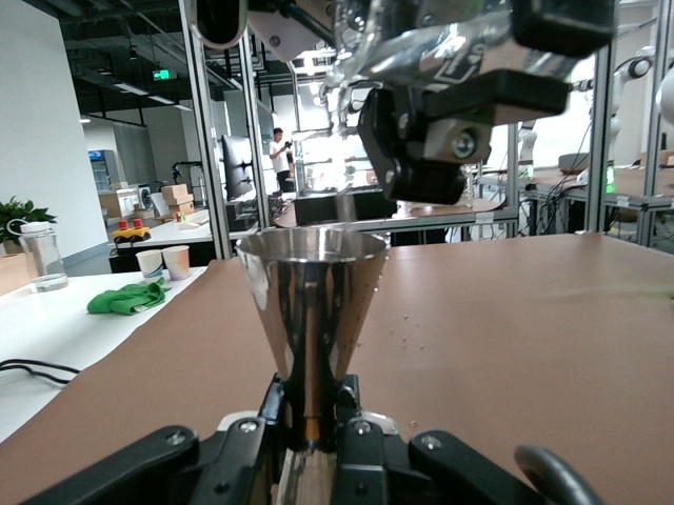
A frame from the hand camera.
**Question:** What's the as-the-crow-flies distance from the spot at (179, 286) to the spot at (582, 301)? Give it in cm. No need to be exact. Answer in a sentence.
**Answer:** Between the spot at (179, 286) and the spot at (582, 301), the distance is 95 cm.

**Question:** whether the spot at (179, 286) is farther from the viewer than the spot at (393, 147)
**Answer:** yes

**Question:** Can you tell how far the spot at (421, 466) is from the camera? Give it in cm. No need to be exact. Answer in a sentence.
**Answer:** The photo places the spot at (421, 466) at a depth of 11 cm.

**Question:** hey which is further back, the spot at (582, 301) or the spot at (37, 263)
Answer in a sentence.
**Answer:** Ranking the spot at (582, 301) and the spot at (37, 263) by depth, the farther comes out as the spot at (37, 263).

**Question:** Find the real distance, not the image one, between the spot at (421, 466) and the spot at (393, 147). Give it in cm. No need to be exact. Answer in a sentence.
**Answer:** The estimated distance from the spot at (393, 147) to the spot at (421, 466) is 16 cm.

**Question:** Is the spot at (195, 342) nearer the camera than the spot at (519, 270), or is it the reverse? Answer in a sentence.
**Answer:** Between the spot at (519, 270) and the spot at (195, 342), the nearer to the camera turns out to be the spot at (195, 342).

